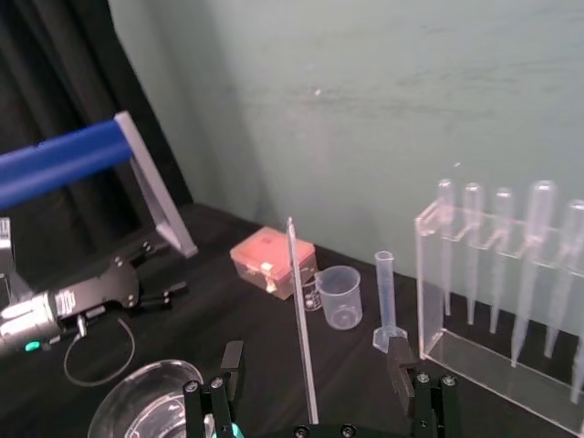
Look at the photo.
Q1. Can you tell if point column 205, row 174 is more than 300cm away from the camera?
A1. no

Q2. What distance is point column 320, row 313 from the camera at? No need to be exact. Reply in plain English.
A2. 50cm.

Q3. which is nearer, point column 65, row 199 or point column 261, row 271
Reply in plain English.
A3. Point column 261, row 271 is the nearer one.

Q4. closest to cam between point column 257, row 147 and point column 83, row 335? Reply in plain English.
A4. Point column 83, row 335 is in front.

